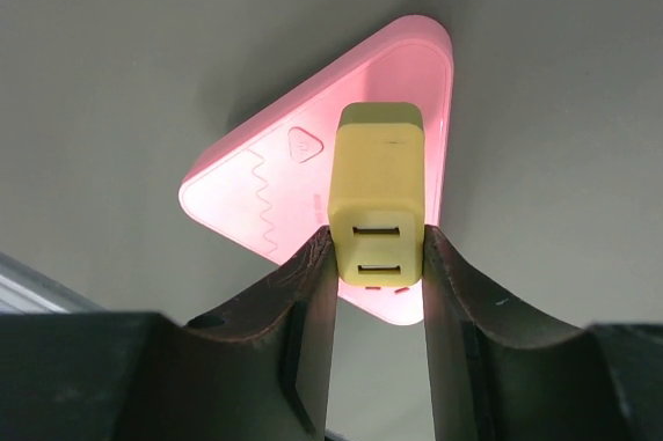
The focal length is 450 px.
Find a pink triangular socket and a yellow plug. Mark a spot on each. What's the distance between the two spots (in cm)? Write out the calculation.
Pink triangular socket: at (256, 188), depth ≈ 19.2 cm
Yellow plug: at (377, 188), depth ≈ 13.0 cm
Offset in the image plane ≈ 5.1 cm
Depth offset = 19.2 − 13.0 = 6.2 cm
Distance = √(offset in the image plane² + depth offset²) = √(5.1² + 6.2²) = 8.0 cm
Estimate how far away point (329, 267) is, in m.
0.130
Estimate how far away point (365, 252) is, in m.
0.115
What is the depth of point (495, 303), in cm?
8.5
